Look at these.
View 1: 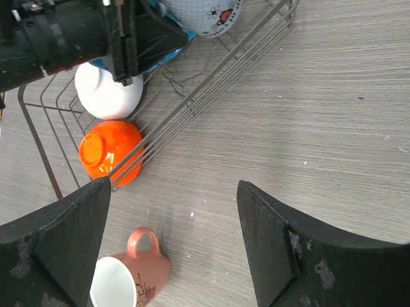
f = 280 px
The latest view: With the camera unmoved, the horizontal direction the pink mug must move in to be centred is right.
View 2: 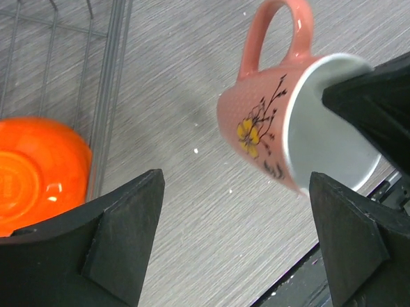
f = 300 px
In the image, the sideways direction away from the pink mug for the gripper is left.
